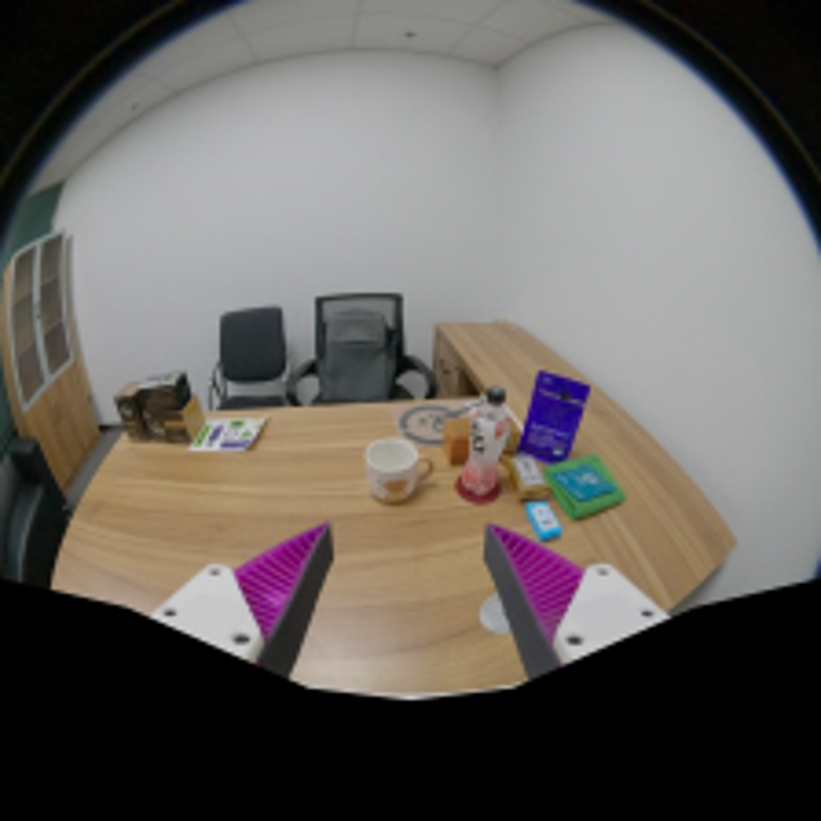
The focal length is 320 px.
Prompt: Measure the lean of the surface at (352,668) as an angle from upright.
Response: ~90 degrees.

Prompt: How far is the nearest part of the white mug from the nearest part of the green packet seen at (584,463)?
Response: ~0.229 m.

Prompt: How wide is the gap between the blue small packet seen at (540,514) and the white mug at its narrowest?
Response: ~0.197 m.

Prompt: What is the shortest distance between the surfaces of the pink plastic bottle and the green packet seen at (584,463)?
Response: ~0.118 m.

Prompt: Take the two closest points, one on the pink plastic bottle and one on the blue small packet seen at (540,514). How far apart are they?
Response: ~0.063 m.

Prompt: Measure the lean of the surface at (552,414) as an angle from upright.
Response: ~11 degrees.

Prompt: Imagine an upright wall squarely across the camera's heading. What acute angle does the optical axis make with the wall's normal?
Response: ~32 degrees.

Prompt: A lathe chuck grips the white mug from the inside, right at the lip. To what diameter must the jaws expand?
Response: ~0.082 m.

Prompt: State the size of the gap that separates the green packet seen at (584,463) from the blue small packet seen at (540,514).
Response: ~0.039 m.

